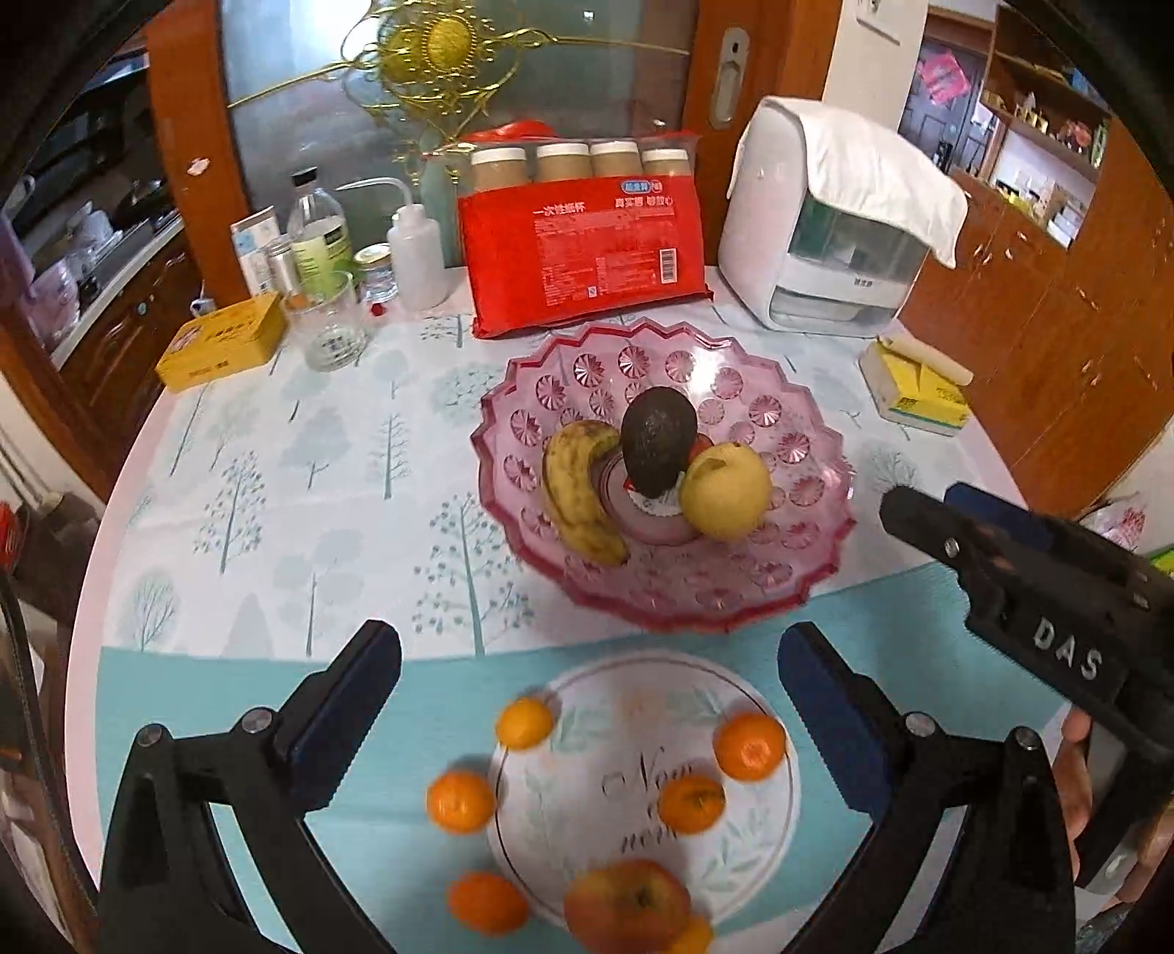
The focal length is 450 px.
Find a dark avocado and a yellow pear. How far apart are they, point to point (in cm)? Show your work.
Dark avocado: pixel (657, 437), depth: about 31.8 cm
Yellow pear: pixel (727, 489), depth: about 29.3 cm
Gap across the image: about 5.7 cm
Depth gap = 31.8 - 29.3 = 2.5 cm
Straight-line distance = sqrt(gap across the image^2 + depth gap^2) = sqrt(5.7^2 + 2.5^2) = 6.2 cm
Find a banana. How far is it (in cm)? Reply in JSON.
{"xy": [575, 478], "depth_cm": 29.3}
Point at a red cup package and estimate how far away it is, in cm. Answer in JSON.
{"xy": [588, 257], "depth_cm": 42.0}
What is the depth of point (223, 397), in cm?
40.0
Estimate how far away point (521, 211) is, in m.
0.367
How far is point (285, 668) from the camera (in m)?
0.256
